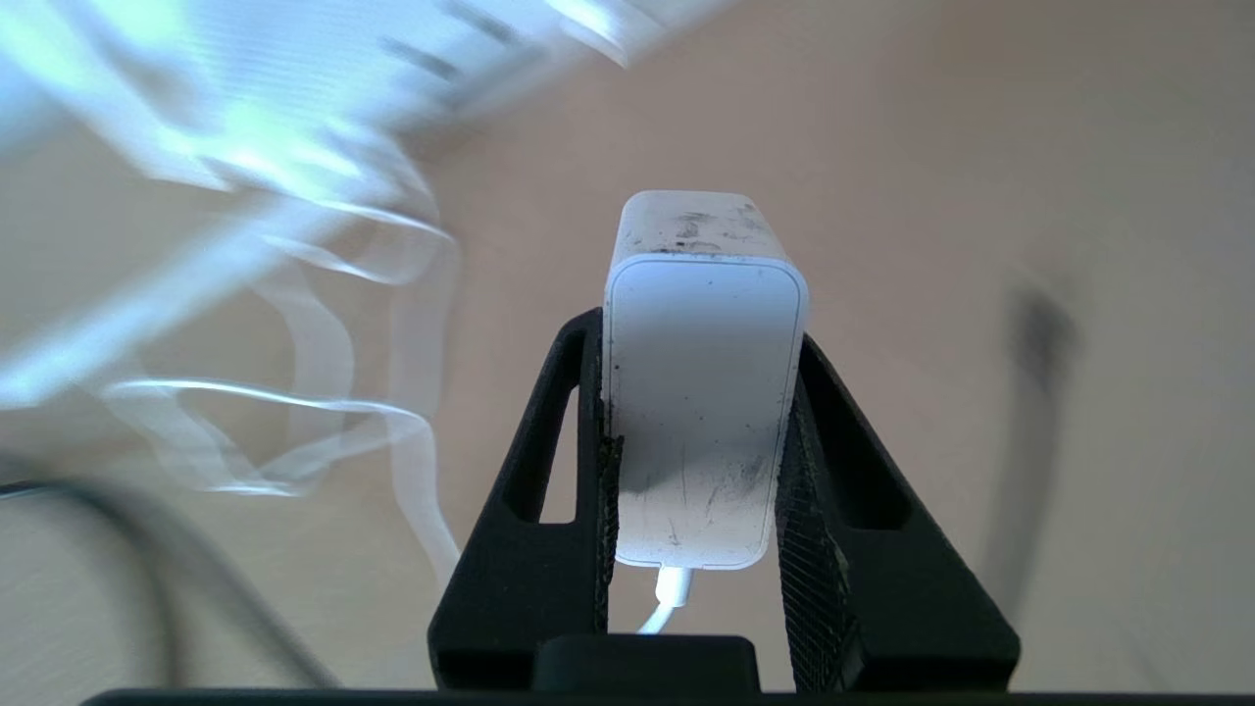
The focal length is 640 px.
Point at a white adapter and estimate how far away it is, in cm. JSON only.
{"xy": [700, 391], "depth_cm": 9.9}
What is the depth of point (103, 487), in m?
0.272
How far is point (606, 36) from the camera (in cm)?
32.0
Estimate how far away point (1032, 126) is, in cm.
32.1
